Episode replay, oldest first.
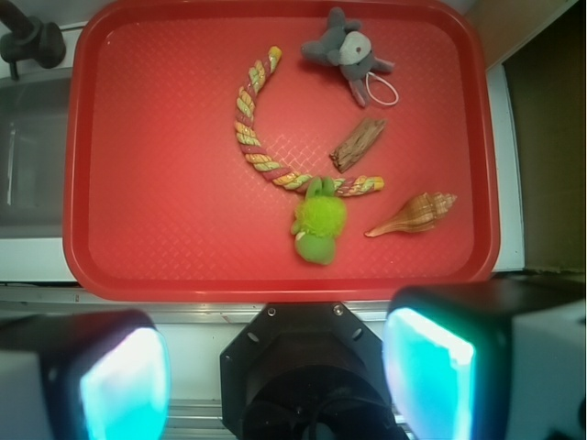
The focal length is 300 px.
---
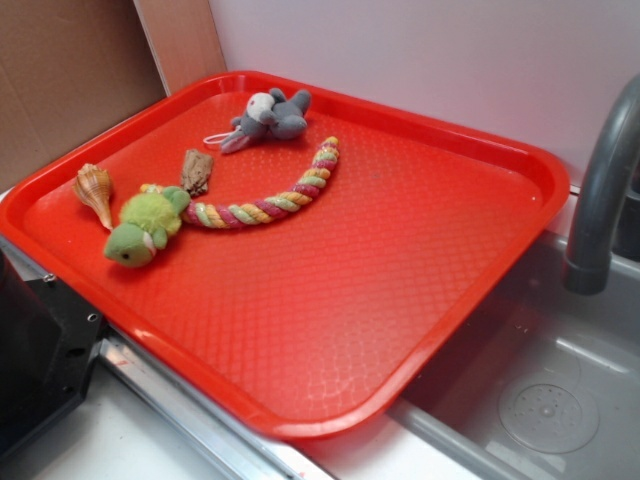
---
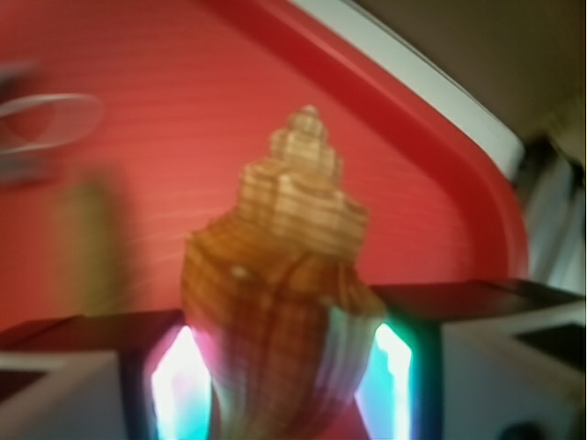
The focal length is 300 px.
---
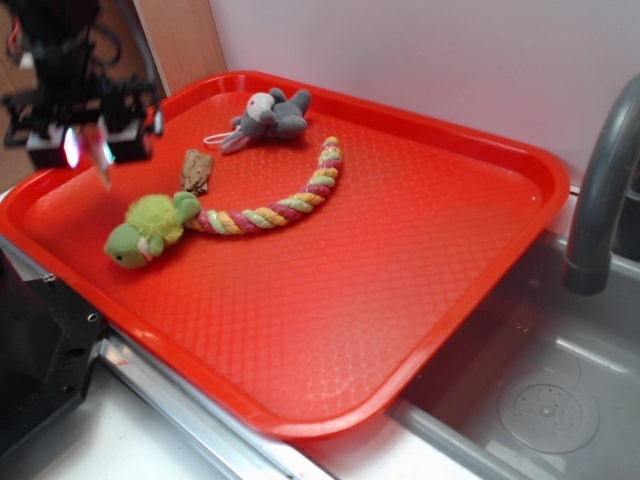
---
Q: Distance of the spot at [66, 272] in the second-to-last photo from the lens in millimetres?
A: Roughly 106 mm.
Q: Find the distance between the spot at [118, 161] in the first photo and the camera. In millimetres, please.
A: Roughly 289 mm.
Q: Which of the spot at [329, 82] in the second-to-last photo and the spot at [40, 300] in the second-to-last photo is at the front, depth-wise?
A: The spot at [40, 300] in the second-to-last photo.
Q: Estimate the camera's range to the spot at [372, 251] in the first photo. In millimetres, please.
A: Roughly 287 mm.
